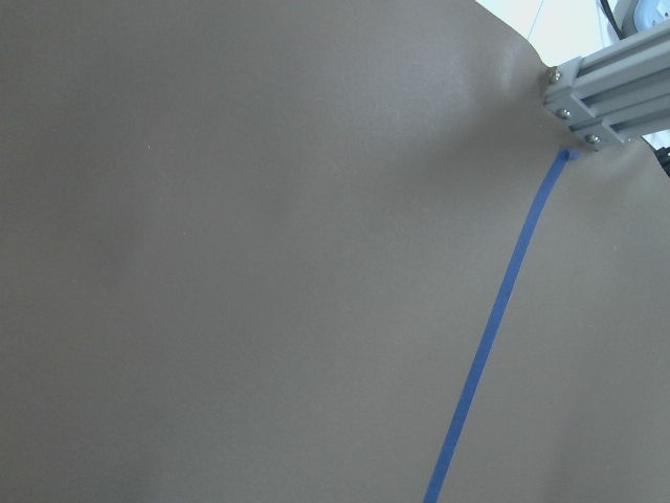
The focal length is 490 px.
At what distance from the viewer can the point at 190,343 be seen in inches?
9.65

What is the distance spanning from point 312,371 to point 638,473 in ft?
0.953

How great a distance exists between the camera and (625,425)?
37.2cm

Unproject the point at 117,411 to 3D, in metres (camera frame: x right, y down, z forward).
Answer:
(-0.103, 0.075, 0.231)

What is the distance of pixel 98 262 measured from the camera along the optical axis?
0.230m

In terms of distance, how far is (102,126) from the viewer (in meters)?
0.232

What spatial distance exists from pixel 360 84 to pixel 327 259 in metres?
0.106

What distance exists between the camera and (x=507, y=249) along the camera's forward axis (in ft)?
1.083

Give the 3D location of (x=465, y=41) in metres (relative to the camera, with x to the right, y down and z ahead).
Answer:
(0.086, -0.140, 0.321)

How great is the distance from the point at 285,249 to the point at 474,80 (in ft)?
0.572

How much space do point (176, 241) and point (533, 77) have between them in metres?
0.269

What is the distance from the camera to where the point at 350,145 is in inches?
11.21

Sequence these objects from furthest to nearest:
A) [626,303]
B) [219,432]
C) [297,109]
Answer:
[626,303] → [297,109] → [219,432]

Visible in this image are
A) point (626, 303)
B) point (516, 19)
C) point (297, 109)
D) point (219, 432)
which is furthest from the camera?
point (516, 19)

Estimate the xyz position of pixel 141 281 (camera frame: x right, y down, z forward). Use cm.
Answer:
(-9.4, 1.4, 23.7)

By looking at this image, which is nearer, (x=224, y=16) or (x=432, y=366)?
(x=224, y=16)

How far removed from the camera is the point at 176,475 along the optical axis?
240mm

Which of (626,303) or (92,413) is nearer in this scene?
(92,413)

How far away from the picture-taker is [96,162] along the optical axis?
230 mm

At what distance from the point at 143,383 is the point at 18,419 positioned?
0.176 feet

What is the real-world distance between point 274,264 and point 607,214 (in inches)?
10.45

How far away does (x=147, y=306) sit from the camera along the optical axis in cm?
23.7

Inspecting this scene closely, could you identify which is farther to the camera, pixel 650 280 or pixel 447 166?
pixel 650 280
